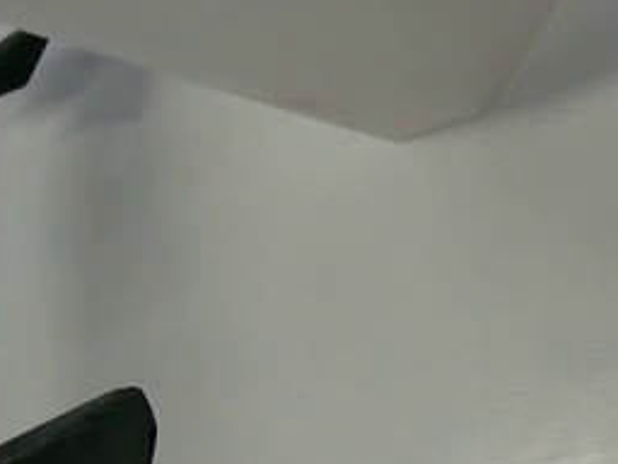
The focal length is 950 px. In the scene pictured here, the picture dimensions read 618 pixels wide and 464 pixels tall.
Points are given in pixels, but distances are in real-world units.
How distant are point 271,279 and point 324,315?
5.1cm

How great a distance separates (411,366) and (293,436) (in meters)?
0.091

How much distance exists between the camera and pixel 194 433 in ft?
1.978

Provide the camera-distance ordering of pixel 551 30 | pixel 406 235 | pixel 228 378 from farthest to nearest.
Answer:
pixel 228 378
pixel 406 235
pixel 551 30

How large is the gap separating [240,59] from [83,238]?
35.5cm

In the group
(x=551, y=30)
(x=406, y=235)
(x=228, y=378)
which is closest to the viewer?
(x=551, y=30)

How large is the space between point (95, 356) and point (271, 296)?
17.0 centimetres

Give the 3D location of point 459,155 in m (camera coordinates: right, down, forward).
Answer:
(0.081, -0.041, 0.507)

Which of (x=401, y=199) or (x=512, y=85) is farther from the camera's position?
(x=401, y=199)

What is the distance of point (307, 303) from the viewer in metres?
0.560

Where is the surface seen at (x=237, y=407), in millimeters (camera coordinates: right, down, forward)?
(-42, 107, 582)

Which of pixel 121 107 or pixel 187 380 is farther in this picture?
pixel 121 107

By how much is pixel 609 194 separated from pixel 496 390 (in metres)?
0.112

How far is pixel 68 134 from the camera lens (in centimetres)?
76.1

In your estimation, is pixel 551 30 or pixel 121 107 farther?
pixel 121 107

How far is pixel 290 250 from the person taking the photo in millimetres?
578

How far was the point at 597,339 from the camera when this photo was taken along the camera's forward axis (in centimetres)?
43.2

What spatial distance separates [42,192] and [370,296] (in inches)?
13.57

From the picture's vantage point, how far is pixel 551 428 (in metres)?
0.438

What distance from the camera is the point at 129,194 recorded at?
0.695m

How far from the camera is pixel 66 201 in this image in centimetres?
74.5

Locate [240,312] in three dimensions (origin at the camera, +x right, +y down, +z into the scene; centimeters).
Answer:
(-4.1, 5.1, 59.7)

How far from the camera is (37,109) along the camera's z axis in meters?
0.799
